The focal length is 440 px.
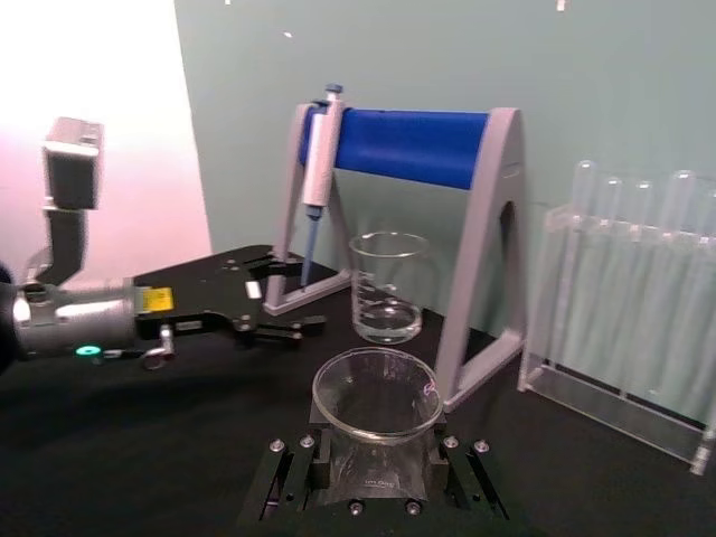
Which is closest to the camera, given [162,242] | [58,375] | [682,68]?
[682,68]

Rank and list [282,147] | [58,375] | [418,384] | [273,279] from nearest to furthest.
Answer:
1. [418,384]
2. [58,375]
3. [273,279]
4. [282,147]

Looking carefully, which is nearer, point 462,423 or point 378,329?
point 462,423

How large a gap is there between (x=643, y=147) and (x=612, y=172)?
0.106 ft

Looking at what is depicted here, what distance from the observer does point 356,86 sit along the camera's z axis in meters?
0.602

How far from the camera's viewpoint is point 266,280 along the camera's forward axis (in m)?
0.684

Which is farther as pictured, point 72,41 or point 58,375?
point 72,41

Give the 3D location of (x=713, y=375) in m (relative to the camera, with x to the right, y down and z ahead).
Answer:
(0.314, 0.094, 0.383)

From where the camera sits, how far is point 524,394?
0.440 meters

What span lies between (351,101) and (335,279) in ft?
0.858

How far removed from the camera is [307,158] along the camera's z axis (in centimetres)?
53.5

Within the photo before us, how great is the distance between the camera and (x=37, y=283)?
295mm

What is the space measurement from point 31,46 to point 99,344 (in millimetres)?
718

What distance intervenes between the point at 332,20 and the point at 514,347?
489 millimetres

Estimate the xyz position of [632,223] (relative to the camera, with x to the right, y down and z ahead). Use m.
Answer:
(0.224, -0.037, 0.353)

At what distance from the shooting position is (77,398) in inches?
17.37

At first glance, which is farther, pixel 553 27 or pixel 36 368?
pixel 36 368

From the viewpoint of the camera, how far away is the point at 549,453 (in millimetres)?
369

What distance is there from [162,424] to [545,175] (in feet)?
1.459

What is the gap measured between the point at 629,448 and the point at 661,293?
13.9 cm

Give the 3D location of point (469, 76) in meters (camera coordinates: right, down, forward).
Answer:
(0.124, -0.209, 0.477)

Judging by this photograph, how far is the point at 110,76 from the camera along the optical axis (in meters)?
0.844

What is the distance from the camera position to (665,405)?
0.420m
